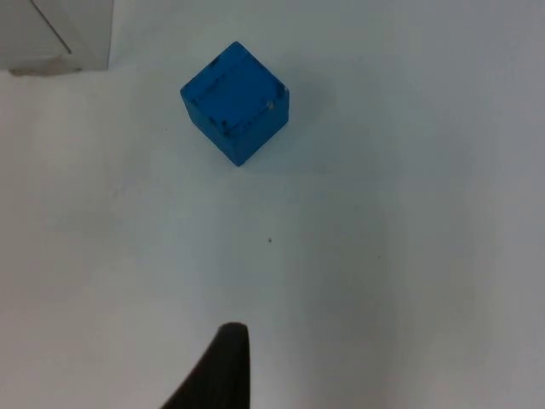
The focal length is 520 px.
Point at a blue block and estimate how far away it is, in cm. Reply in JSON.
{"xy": [237, 102], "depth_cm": 32.1}
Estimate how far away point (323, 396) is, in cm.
32.7
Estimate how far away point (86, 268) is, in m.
0.35
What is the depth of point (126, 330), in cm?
34.1
